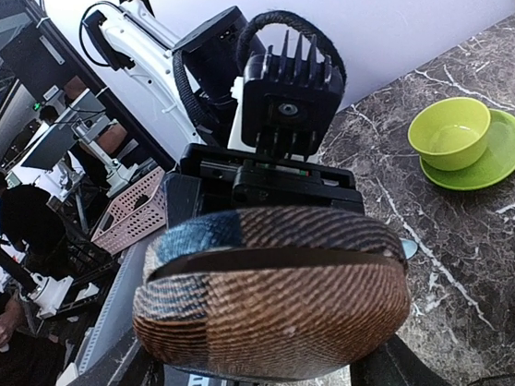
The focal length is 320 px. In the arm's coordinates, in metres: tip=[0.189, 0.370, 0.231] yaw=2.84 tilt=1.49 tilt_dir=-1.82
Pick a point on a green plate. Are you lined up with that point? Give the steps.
Green plate: pixel (503, 155)
Going straight down, the gripper lands: below the image
Error right in the image: about 0.219 m
Error up in the image: about 0.215 m
Image right, in the arm's axes = (cos(yaw), sin(yaw)) = (cos(2.84), sin(2.84)) = (-0.955, 0.297)
Image up, in the arm's axes = (-sin(yaw), cos(yaw)) = (-0.297, -0.955)
Move = error right * image right + error up * image up = 0.219 * (-0.955, 0.297) + 0.215 * (-0.297, -0.955) = (-0.273, -0.140) m
Goal = tip + move = (0.189, 0.370) + (-0.273, -0.140) = (-0.084, 0.230) m
Distance to move = sqrt((-0.273)^2 + (-0.140)^2) = 0.307 m
Lined up (within 0.02 m)? 0.307 >= 0.02, so no
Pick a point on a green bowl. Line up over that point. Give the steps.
Green bowl: pixel (448, 132)
Going straight down, the gripper lands: below the image
Error right in the image: about 0.184 m
Error up in the image: about 0.298 m
Image right, in the arm's axes = (cos(yaw), sin(yaw)) = (cos(2.84), sin(2.84)) = (-0.955, 0.297)
Image up, in the arm's axes = (-sin(yaw), cos(yaw)) = (-0.297, -0.955)
Move = error right * image right + error up * image up = 0.184 * (-0.955, 0.297) + 0.298 * (-0.297, -0.955) = (-0.264, -0.230) m
Goal = tip + move = (0.189, 0.370) + (-0.264, -0.230) = (-0.075, 0.140) m
Distance to move = sqrt((-0.264)^2 + (-0.230)^2) = 0.350 m
Lined up before moving (within 0.02 m)? 0.350 >= 0.02, so no
